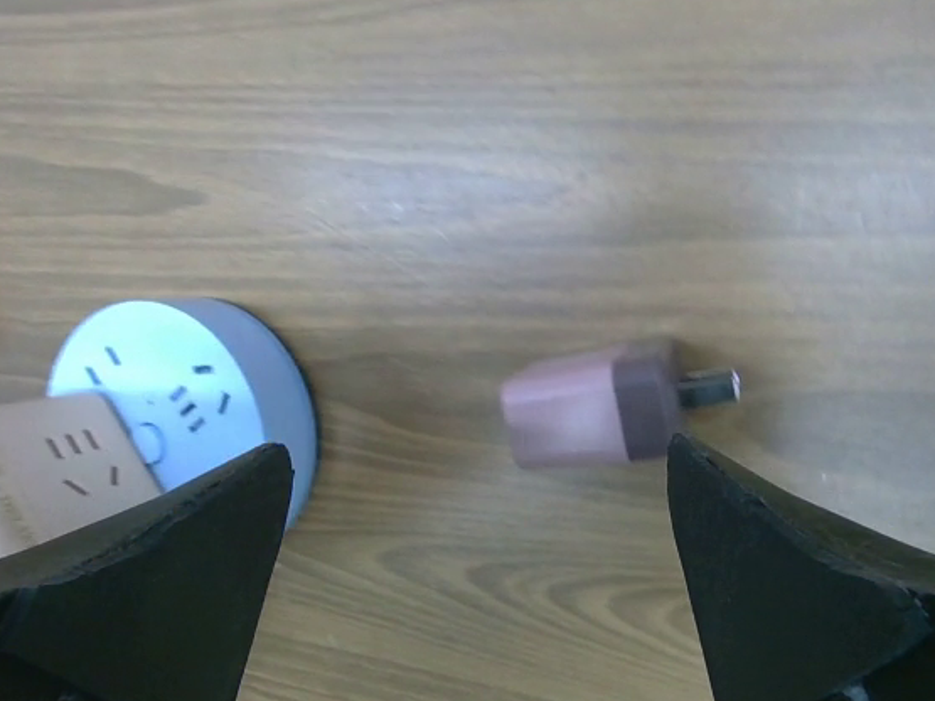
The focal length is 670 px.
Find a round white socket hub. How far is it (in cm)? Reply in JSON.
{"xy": [203, 386], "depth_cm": 22.1}
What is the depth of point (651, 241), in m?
0.200
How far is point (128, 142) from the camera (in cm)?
24.7
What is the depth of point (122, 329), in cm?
22.8
